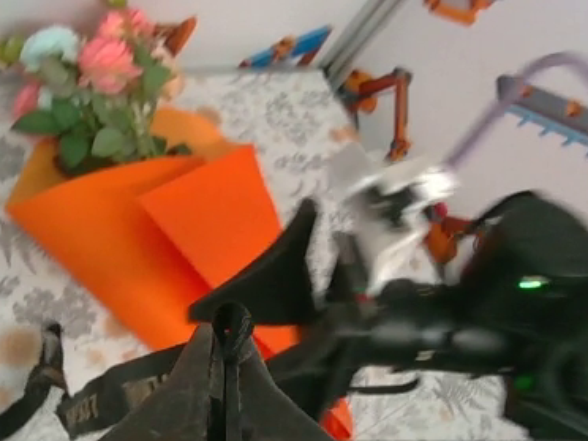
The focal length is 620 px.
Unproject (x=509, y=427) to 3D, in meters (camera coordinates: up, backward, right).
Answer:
(-0.287, -0.874, 0.296)

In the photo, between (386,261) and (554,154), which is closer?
(386,261)

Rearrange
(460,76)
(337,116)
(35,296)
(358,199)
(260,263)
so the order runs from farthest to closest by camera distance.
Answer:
(337,116), (460,76), (35,296), (260,263), (358,199)

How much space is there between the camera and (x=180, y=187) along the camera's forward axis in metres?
0.667

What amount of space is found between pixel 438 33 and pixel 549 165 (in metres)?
0.257

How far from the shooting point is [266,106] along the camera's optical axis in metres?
0.954

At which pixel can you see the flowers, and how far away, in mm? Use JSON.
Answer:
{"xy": [100, 89], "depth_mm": 662}

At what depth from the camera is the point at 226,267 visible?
25.31 inches

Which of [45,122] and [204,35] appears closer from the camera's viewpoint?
[45,122]

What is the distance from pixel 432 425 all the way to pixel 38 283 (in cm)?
51.9

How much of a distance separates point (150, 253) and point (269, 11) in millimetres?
454

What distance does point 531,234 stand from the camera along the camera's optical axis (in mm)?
341

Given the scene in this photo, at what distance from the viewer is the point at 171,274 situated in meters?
0.641

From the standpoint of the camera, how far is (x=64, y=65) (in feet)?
2.130

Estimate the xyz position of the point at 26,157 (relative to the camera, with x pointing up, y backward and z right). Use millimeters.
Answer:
(74, -691, -310)

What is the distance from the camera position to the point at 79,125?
26.17 inches

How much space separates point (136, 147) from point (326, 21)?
1.473 feet

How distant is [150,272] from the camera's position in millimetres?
632
